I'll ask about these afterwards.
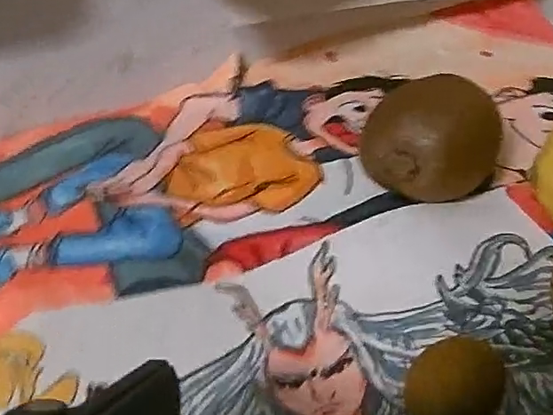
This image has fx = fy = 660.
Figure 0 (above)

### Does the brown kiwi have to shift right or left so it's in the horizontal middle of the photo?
left

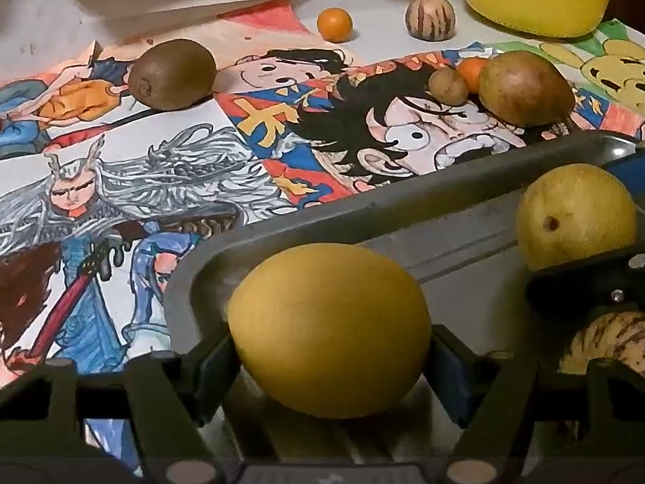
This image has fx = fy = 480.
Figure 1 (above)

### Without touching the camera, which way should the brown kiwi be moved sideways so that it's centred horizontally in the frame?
right

